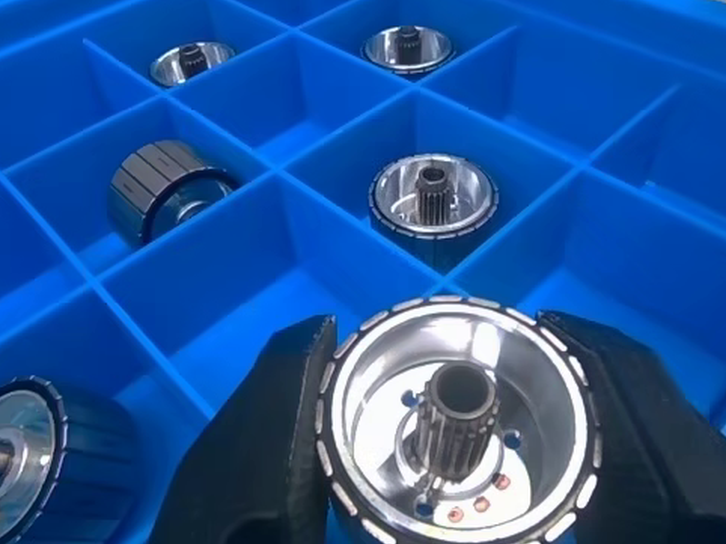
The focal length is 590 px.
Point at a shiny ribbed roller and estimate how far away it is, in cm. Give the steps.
Location: (455, 437)
Opposite edges: (317, 443), (598, 443)
Size in the image = 598 - 317 = 281 px
Actual size ~ 3.6 cm
Depth = focal length * actual size / size in the image = 590 * 3.6 / 281 = 7.6 cm
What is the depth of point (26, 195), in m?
0.17
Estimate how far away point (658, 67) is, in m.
0.17
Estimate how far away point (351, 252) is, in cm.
15.2
